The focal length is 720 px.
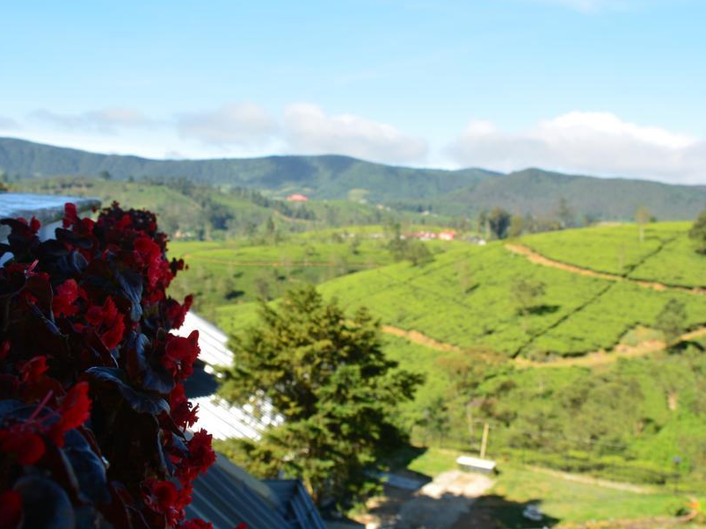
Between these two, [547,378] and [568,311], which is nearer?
[547,378]

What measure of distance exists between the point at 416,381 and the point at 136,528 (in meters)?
18.8

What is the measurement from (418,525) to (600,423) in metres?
17.8

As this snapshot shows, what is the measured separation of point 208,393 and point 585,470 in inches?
1204

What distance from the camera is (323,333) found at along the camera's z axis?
18763mm

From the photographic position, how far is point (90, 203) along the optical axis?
504 centimetres

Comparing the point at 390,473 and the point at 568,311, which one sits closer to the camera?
the point at 390,473

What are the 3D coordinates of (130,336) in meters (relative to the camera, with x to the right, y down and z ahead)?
(-0.38, 0.12, 1.22)

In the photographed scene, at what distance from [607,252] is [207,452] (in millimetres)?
70609

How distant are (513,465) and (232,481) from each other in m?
29.4

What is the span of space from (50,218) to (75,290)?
2152 millimetres

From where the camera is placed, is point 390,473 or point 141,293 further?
point 390,473

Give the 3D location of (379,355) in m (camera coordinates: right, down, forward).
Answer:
(0.70, 2.46, 19.60)

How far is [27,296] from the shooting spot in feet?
3.40

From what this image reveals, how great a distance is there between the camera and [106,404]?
0.97m

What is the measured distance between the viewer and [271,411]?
1942cm

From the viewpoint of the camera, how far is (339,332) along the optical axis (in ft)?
62.1

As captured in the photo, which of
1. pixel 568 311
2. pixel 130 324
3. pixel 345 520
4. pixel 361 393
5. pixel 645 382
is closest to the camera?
pixel 130 324

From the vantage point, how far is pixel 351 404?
18.1 meters

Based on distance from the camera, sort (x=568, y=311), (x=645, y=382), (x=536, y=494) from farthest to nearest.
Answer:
(x=568, y=311) > (x=645, y=382) > (x=536, y=494)

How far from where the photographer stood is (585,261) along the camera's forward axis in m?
65.7

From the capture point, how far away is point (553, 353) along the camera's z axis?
49821 mm

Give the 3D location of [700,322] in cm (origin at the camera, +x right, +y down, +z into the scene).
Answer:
(2439, 402, 5180)
